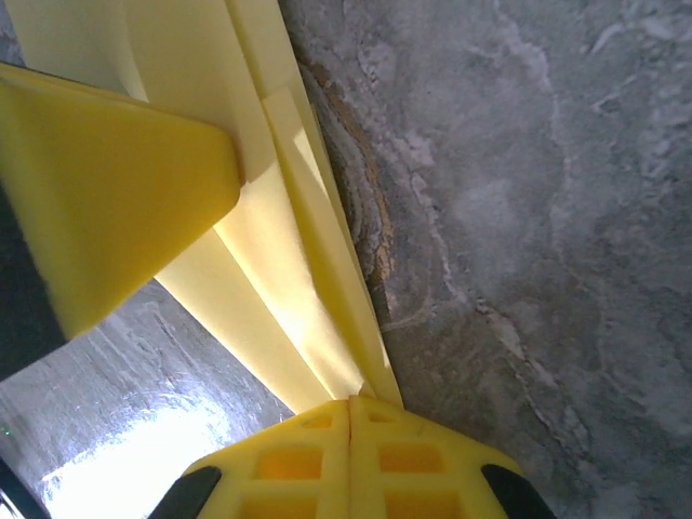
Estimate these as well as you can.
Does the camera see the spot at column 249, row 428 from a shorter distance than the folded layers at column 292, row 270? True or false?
False
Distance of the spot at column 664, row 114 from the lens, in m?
0.050 meters from the camera.
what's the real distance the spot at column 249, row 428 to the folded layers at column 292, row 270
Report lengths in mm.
60 millimeters
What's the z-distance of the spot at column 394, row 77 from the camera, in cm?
I'd estimate 6.7 centimeters.
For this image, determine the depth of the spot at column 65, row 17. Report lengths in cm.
Roughly 10.9 centimeters from the viewpoint.
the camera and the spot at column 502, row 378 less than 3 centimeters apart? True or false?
False
